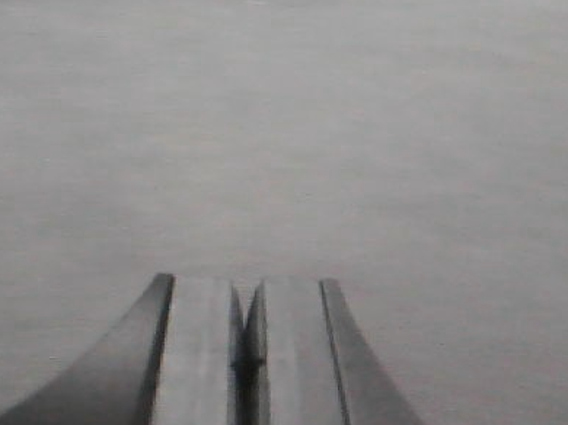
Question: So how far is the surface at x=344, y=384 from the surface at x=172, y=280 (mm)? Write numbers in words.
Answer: thirty-five millimetres

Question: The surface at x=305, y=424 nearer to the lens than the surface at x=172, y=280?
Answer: yes

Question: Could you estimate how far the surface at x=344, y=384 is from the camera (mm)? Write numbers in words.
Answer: ninety-seven millimetres

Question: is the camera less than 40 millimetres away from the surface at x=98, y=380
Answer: no

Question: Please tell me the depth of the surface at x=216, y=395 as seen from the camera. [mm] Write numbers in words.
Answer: ninety-three millimetres

